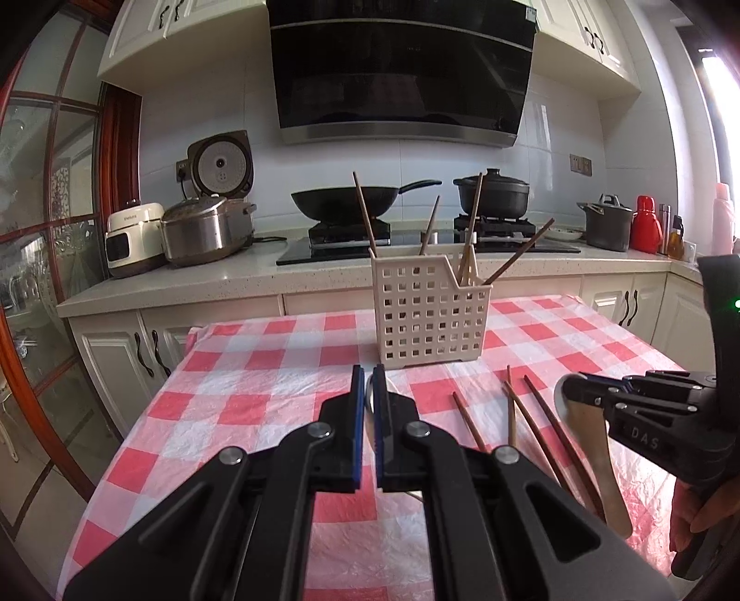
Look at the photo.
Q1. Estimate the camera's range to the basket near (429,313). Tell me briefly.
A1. 34.3 cm or so.

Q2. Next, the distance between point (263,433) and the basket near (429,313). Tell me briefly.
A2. Roughly 23.5 cm in a straight line.

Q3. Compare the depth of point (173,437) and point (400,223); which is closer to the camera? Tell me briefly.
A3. Pretty sure it's point (173,437).

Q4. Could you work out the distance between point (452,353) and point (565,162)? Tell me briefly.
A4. Roughly 133.5 cm in a straight line.

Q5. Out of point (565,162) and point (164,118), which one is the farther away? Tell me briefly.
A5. I think point (565,162).

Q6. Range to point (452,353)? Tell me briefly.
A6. It's about 36.4 cm away.

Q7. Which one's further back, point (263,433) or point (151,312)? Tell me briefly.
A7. It would be point (151,312).

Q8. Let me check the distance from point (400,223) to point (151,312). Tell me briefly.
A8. 89.7 cm or so.

